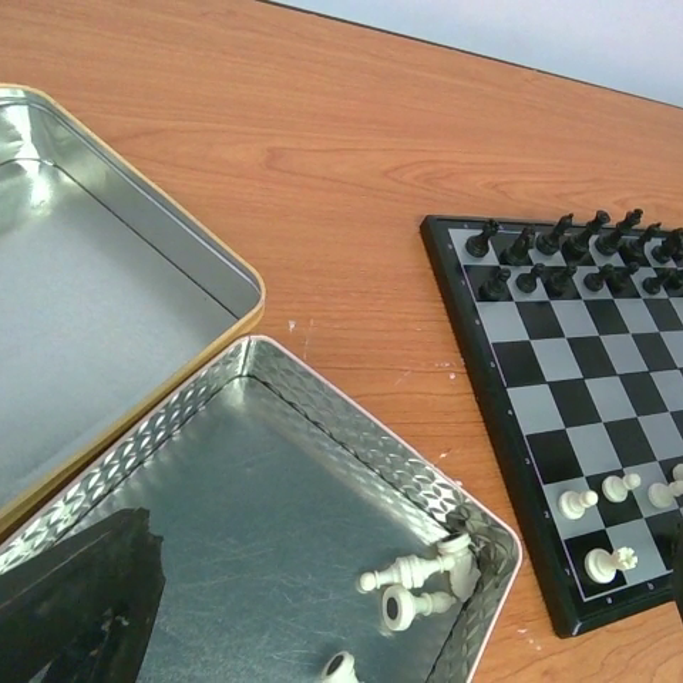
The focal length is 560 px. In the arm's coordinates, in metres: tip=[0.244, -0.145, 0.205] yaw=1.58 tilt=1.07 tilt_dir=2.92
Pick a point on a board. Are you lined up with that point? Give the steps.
Board: at (584, 373)
Going straight down, the gripper lands at: (256, 648)
Error right in the picture ≈ 0.193 m
Error up in the picture ≈ 0.172 m
Picture right, in the arm's axes = (cos(yaw), sin(yaw)) = (cos(1.58), sin(1.58)) = (-0.009, 1.000)
Picture up, in the arm's axes = (-sin(yaw), cos(yaw)) = (-1.000, -0.009)
Move = error right · picture right + error up · picture up = 0.193 · (-0.009, 1.000) + 0.172 · (-1.000, -0.009) = (-0.174, 0.191) m
Target = tip + move = (0.244, -0.145) + (-0.174, 0.191) = (0.070, 0.046) m
Length of the move = √((-0.174)² + 0.191²) = 0.258 m
Lined up (within 0.02 m)? 0.258 ≥ 0.02, so no
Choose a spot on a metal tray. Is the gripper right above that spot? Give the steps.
Metal tray: at (278, 491)
Going straight down, the gripper lands at: (256, 648)
Error right in the picture ≈ 0.000 m
Error up in the picture ≈ 0.071 m
Picture right, in the arm's axes = (cos(yaw), sin(yaw)) = (cos(1.58), sin(1.58)) = (-0.009, 1.000)
Picture up, in the arm's axes = (-sin(yaw), cos(yaw)) = (-1.000, -0.009)
Move = error right · picture right + error up · picture up = 0.000 · (-0.009, 1.000) + 0.071 · (-1.000, -0.009) = (-0.071, -0.001) m
Target = tip + move = (0.244, -0.145) + (-0.071, -0.001) = (0.173, -0.146) m
Length of the move = √((-0.071)² + (-0.001)²) = 0.071 m
Lined up (within 0.02 m)? 0.071 ≥ 0.02, so no
